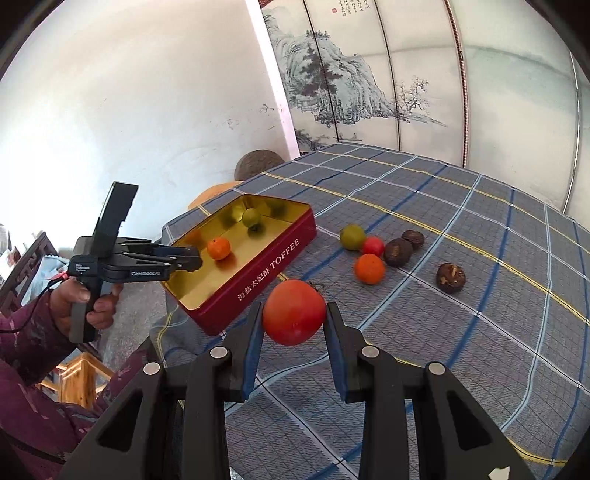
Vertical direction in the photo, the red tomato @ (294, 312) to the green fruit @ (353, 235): up.
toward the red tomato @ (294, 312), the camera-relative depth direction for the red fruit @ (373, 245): closer
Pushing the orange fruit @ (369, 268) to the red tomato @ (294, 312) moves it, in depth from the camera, closer
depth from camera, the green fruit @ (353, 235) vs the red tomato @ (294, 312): farther
